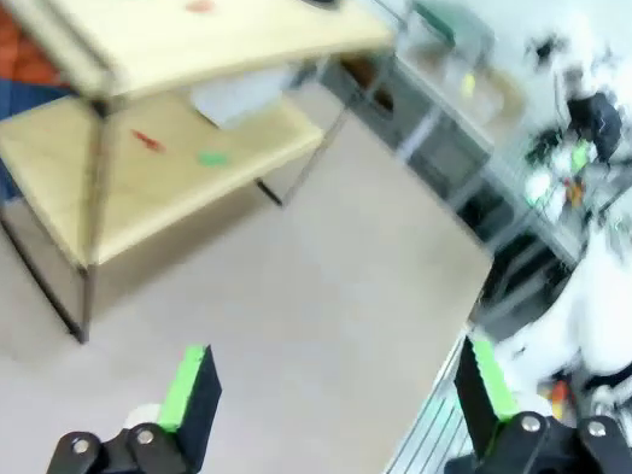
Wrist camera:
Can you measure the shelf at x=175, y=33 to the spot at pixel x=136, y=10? roughly 3.6 cm
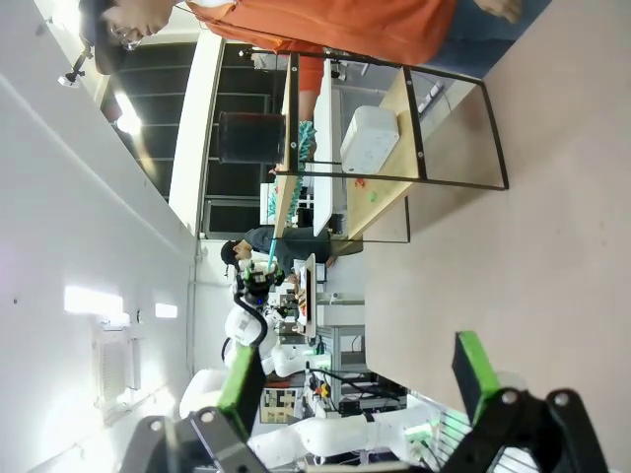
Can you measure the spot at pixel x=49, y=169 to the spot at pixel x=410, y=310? roughly 250.4 cm
